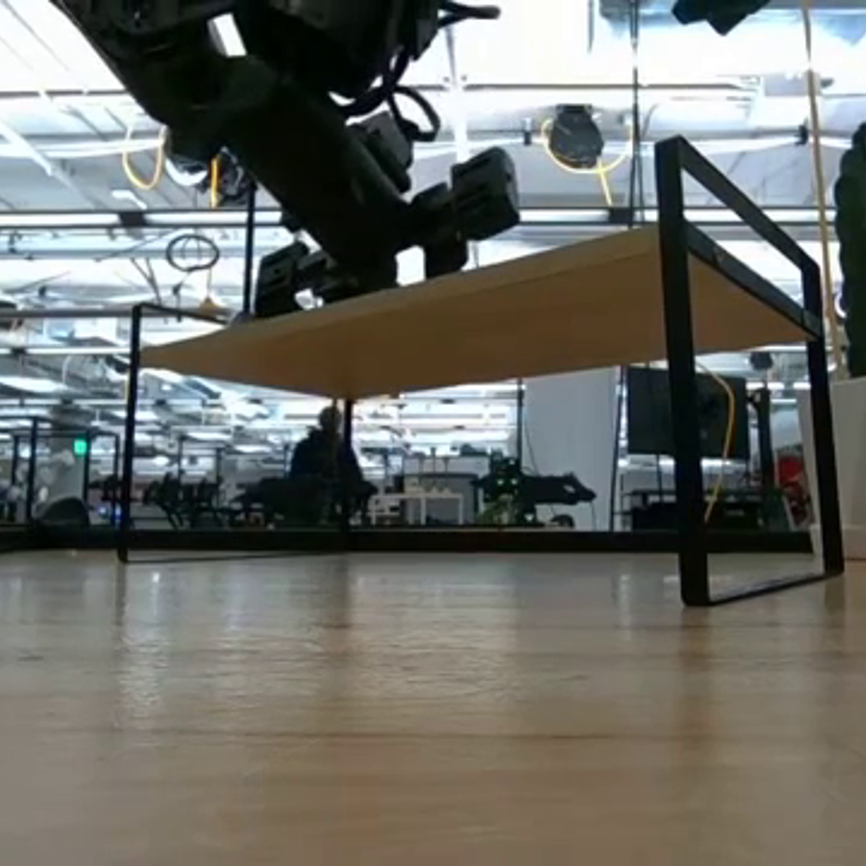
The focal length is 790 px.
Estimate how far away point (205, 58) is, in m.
0.40
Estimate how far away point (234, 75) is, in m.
0.38
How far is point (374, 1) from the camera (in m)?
0.40
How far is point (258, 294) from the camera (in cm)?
49.8
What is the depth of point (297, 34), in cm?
39.2
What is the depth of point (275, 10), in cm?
39.9
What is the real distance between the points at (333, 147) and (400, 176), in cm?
6.6
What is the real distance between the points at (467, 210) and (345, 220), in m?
0.07
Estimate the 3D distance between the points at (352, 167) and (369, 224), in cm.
3.4
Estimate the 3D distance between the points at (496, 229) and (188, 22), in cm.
18.2
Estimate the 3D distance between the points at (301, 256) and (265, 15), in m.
0.14
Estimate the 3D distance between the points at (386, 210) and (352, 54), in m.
0.08
